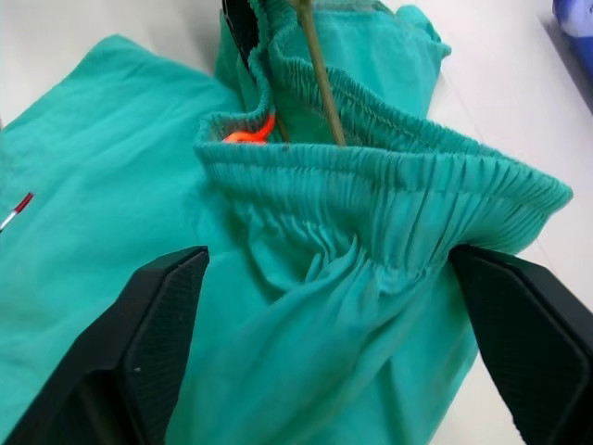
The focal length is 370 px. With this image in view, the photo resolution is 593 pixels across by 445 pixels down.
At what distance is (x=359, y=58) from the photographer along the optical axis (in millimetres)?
243

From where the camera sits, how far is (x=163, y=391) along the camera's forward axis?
0.071 meters

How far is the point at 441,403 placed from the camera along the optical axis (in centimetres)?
11.0

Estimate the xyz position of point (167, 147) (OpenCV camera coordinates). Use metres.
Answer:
(-0.068, -0.041, 0.198)

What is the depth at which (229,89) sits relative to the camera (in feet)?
0.740

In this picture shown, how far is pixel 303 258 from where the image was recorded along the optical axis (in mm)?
114

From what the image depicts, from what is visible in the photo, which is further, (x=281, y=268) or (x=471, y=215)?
(x=281, y=268)

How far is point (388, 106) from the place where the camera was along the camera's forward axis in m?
0.126

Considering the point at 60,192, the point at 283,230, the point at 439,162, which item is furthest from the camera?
the point at 60,192

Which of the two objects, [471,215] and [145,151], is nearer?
[471,215]

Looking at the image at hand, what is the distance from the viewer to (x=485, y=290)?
0.083 meters

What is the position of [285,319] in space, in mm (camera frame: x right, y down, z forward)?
(-2, 26, 100)

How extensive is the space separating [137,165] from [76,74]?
0.068 m

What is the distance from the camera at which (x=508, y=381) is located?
77 millimetres

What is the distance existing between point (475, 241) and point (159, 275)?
0.075 meters

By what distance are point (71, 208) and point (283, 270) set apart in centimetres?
11.0

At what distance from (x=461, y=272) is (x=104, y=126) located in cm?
18.8

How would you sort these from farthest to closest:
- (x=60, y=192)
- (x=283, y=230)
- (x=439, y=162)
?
1. (x=60, y=192)
2. (x=283, y=230)
3. (x=439, y=162)

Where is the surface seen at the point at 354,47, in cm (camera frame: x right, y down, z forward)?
(4.2, -11.8, 24.5)

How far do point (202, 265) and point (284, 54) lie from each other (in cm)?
12.0

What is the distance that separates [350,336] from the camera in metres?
0.090

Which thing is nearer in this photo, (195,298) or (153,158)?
(195,298)

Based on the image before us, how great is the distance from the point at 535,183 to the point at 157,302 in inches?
3.44
